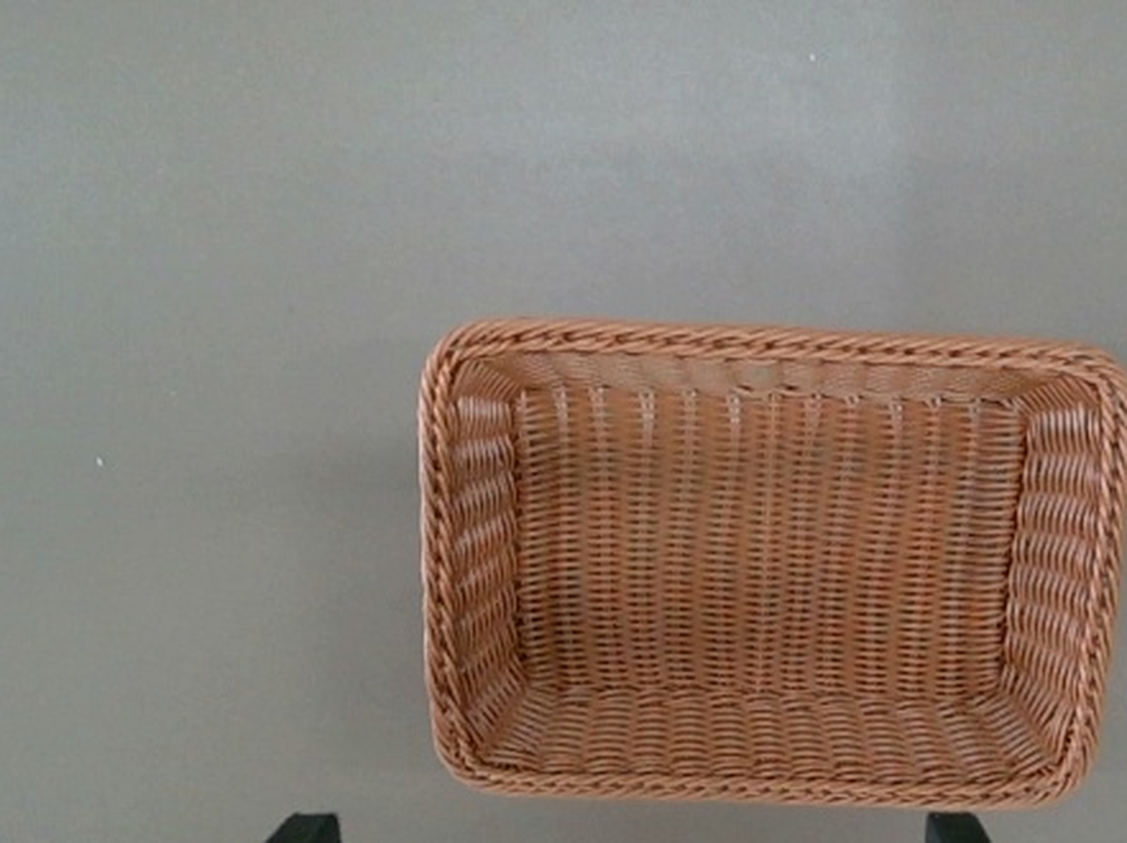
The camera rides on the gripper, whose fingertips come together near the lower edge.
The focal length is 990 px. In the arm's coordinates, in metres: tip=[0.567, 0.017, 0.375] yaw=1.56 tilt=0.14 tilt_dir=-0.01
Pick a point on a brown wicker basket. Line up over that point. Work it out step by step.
Brown wicker basket: at (468, 581)
Spot straight below the gripper: (677, 419)
Error right in the picture ≈ -0.105 m
Error up in the picture ≈ -0.072 m
Picture right, in the arm's axes = (cos(yaw), sin(yaw)) = (cos(1.56), sin(1.56)) = (0.011, 1.000)
Picture up, in the arm's axes = (-sin(yaw), cos(yaw)) = (-1.000, 0.011)
Move = error right × picture right + error up × picture up = -0.105 × (0.011, 1.000) + (-0.072) × (-1.000, 0.011) = (0.071, -0.106) m
Target = tip + move = (0.567, 0.017) + (0.071, -0.106) = (0.638, -0.089) m
Distance to move = √(0.071² + (-0.106)²) = 0.128 m
Lined up before moving (within 0.02 m)? 0.128 ≥ 0.02, so no
